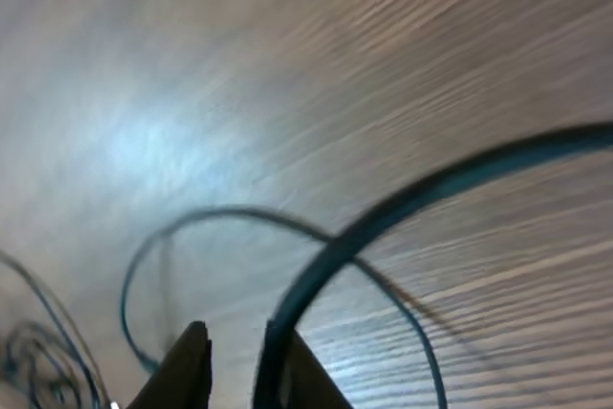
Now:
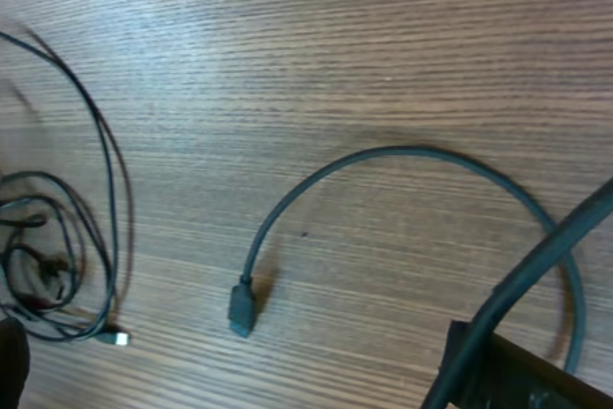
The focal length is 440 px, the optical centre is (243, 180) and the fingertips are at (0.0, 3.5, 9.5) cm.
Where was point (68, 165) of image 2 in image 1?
[32, 313]
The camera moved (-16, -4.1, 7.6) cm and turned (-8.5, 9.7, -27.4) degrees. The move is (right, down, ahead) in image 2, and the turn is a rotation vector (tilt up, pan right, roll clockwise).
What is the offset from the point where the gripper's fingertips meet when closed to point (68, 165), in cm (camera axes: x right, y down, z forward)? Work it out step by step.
Match in image 1: (32, 313)
Lens distortion: small
Corrected for the turn = (32, 313) rotated by (8.5, -9.7, 27.4) degrees = (-89, 118)
Disparity in x = -89 - 68 = -157 px
Pixels from centre = -89 - 243 = -332 px
Depth = (focal length * move right - pixels from centre * move ahead) / disparity = (440 * (-16) - (-332) * 7.6) / (-157) = (-7040 - (-2523.2)) / (-157) = -4516.8 / (-157) = 28.8 cm
Right of the camera = (x - centre x) * depth / focal length = (68 - 243) * 28.8 / 440 = -11.5 cm
Down from the camera = (y - centre y) * depth / focal length = (165 - 180) * 28.8 / 440 = -1.0 cm
From the fingertips = (right, down, depth) - fingertips = (-11.5, -1.0, 28.8) - (0.0, 3.5, 9.5) = (-11.5, -4.5, 19.3) cm
Between the fingers? no
